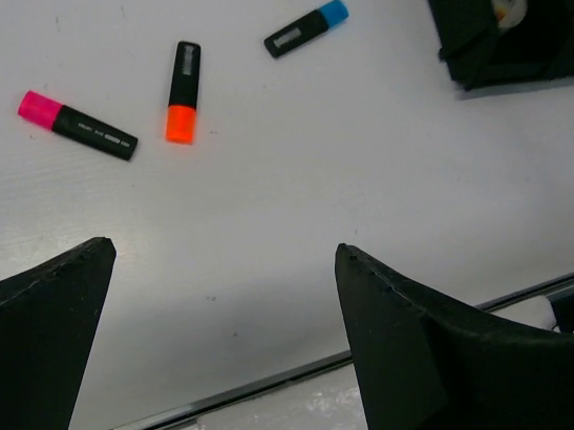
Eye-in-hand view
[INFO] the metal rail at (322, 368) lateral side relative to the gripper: right
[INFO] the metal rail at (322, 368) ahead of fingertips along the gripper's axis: 0.047 m
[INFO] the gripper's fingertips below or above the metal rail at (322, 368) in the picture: above
